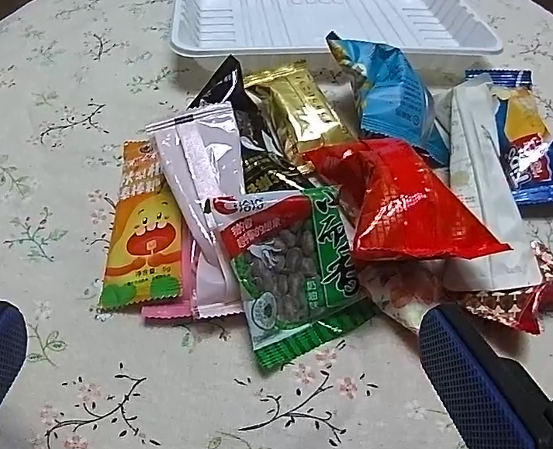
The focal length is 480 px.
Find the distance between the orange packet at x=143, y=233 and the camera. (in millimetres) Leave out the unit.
242
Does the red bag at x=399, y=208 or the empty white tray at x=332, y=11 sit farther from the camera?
empty white tray
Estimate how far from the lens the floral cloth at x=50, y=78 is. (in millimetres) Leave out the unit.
350
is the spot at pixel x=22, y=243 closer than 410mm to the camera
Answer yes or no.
yes
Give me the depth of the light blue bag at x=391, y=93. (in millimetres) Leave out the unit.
275
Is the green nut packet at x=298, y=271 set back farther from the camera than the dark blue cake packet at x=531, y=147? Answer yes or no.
no
